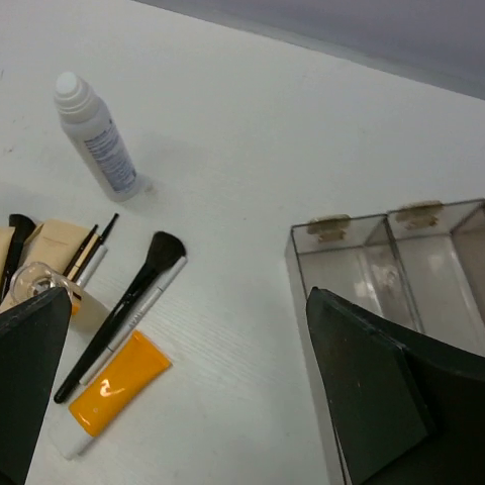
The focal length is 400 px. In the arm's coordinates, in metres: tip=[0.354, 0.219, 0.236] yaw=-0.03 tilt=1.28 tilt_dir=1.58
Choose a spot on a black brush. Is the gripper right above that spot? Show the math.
Black brush: pixel (123, 304)
Where the gripper would land: (221, 368)
Offset right in the picture ~ -0.092 m
Offset up in the picture ~ 0.058 m
Picture right, in the arm's axes = (cos(yaw), sin(yaw)) = (cos(-0.03), sin(-0.03)) = (1.000, -0.030)
Picture up, in the arm's axes = (-sin(yaw), cos(yaw)) = (0.030, 1.000)
Move = offset right * picture right + offset up * picture up = -0.092 * (1.000, -0.030) + 0.058 * (0.030, 1.000) = (-0.090, 0.061) m
New position = tip + move = (0.354, 0.219) + (-0.090, 0.061) = (0.264, 0.280) m
Distance to move = sqrt((-0.090)**2 + 0.061**2) = 0.109 m
Lined up (within 0.02 m)? 0.109 >= 0.02, so no
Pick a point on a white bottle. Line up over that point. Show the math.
White bottle: pixel (96, 136)
Where the gripper would land: (221, 368)
Offset right in the picture ~ -0.094 m
Offset up in the picture ~ 0.176 m
Picture right, in the arm's axes = (cos(yaw), sin(yaw)) = (cos(-0.03), sin(-0.03)) = (1.000, -0.030)
Picture up, in the arm's axes = (-sin(yaw), cos(yaw)) = (0.030, 1.000)
Move = offset right * picture right + offset up * picture up = -0.094 * (1.000, -0.030) + 0.176 * (0.030, 1.000) = (-0.089, 0.179) m
New position = tip + move = (0.354, 0.219) + (-0.089, 0.179) = (0.265, 0.398) m
Distance to move = sqrt((-0.089)**2 + 0.179**2) = 0.200 m
Lined up to begin with (within 0.02 m)? 0.200 >= 0.02, so no
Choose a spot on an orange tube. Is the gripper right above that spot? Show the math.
Orange tube: pixel (119, 379)
Where the gripper would land: (221, 368)
Offset right in the picture ~ -0.090 m
Offset up in the picture ~ -0.011 m
Picture right, in the arm's axes = (cos(yaw), sin(yaw)) = (cos(-0.03), sin(-0.03)) = (1.000, -0.030)
Picture up, in the arm's axes = (-sin(yaw), cos(yaw)) = (0.030, 1.000)
Move = offset right * picture right + offset up * picture up = -0.090 * (1.000, -0.030) + (-0.011) * (0.030, 1.000) = (-0.090, -0.008) m
New position = tip + move = (0.354, 0.219) + (-0.090, -0.008) = (0.264, 0.211) m
Distance to move = sqrt((-0.090)**2 + (-0.008)**2) = 0.090 m
Lined up (within 0.02 m)? 0.090 >= 0.02, so no
